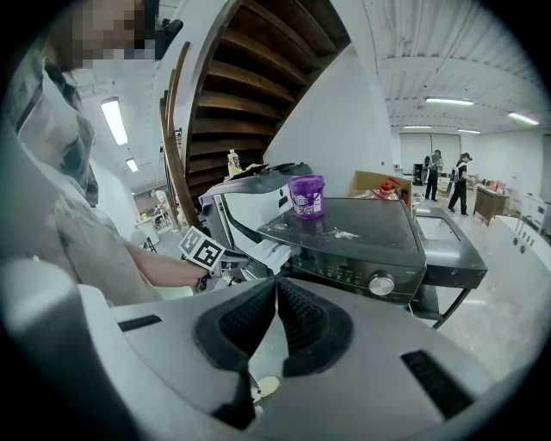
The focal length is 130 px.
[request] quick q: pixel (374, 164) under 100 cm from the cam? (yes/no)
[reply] no
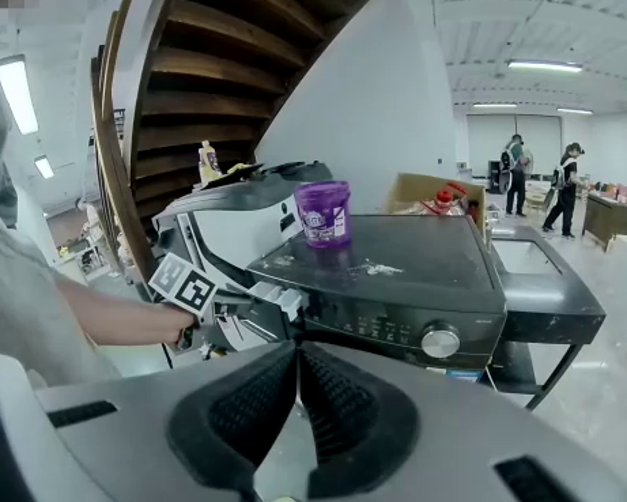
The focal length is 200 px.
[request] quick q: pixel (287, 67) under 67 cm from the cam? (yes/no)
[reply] no
